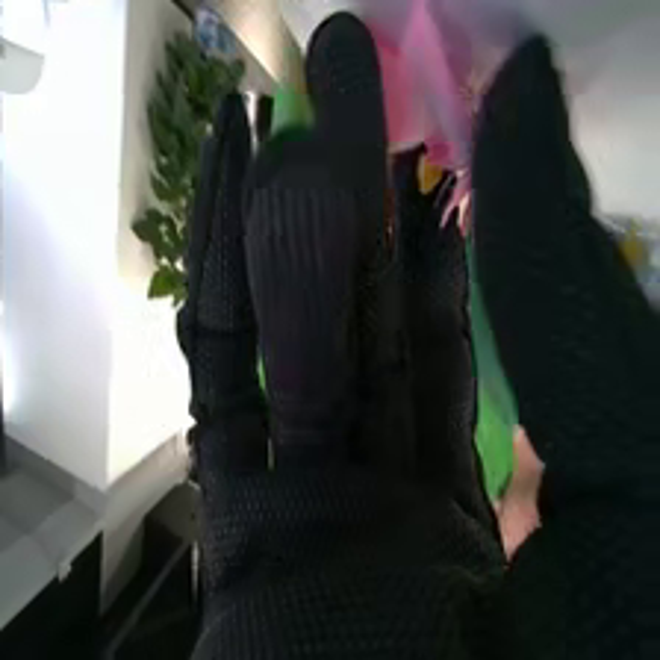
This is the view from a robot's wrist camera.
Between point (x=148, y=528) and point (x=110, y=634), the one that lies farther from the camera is point (x=148, y=528).
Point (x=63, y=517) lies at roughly 2.17 m from the camera.
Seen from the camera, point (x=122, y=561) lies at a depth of 2.42 m.
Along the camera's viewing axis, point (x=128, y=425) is 2.11 m out.
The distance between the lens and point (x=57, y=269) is 1.71 m.
